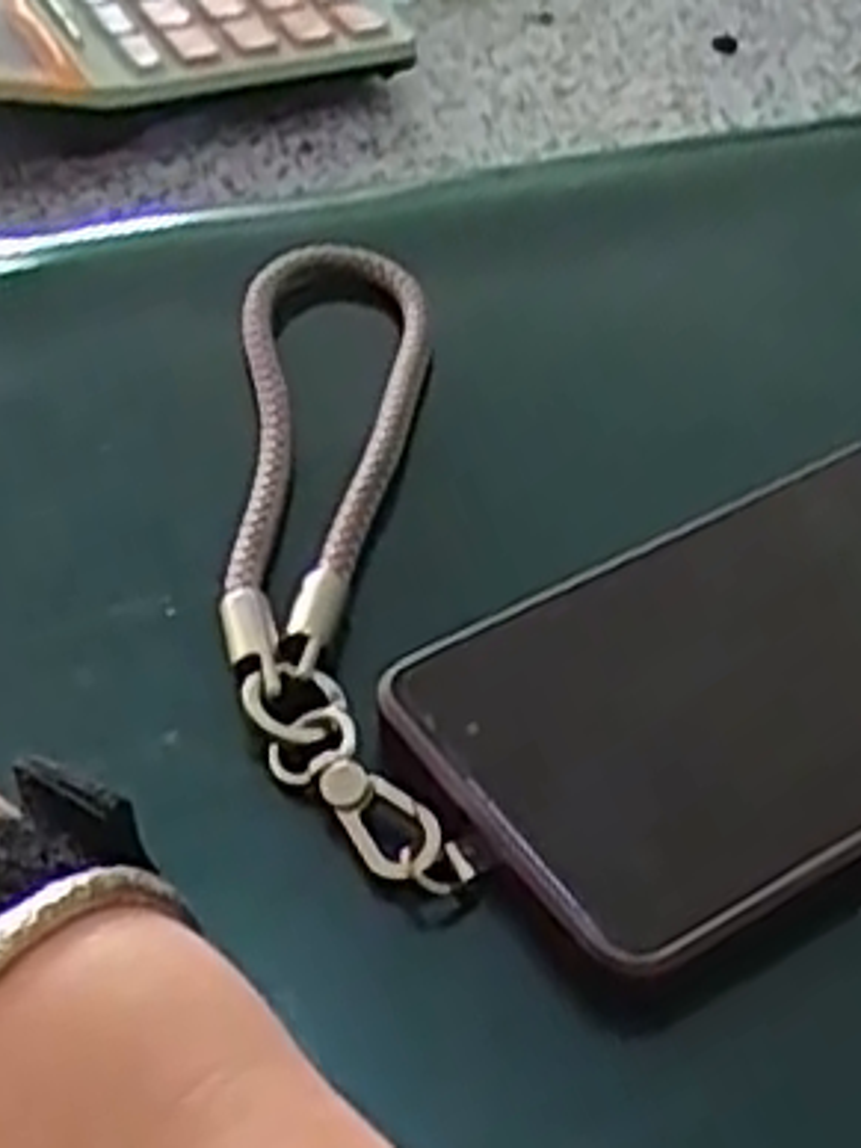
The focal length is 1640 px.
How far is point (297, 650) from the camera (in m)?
0.348
